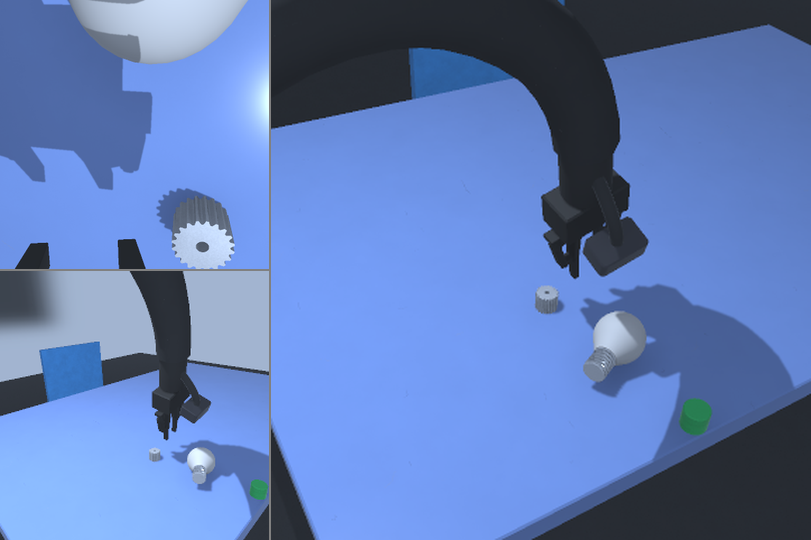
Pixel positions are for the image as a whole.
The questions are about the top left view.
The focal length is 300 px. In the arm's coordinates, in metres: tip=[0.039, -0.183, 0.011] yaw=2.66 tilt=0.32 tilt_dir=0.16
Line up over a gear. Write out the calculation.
Gear: pixel (204, 228)
Spot straight below the gripper: (112, 192)
Error right in the image: about 0.044 m
Error up in the image: about -0.001 m
Image right, in the arm's axes = (cos(yaw), sin(yaw)) = (cos(2.66), sin(2.66)) = (-0.886, 0.463)
Image up, in the arm's axes = (-sin(yaw), cos(yaw)) = (-0.463, -0.886)
Move = error right * image right + error up * image up = 0.044 * (-0.886, 0.463) + (-0.001) * (-0.463, -0.886) = (-0.039, 0.021) m
Target = tip + move = (0.039, -0.183) + (-0.039, 0.021) = (0.000, -0.162) m
Length of the move = sqrt((-0.039)^2 + 0.021^2) = 0.044 m
Lined up before moving (within 0.02 m)? 0.044 >= 0.02, so no
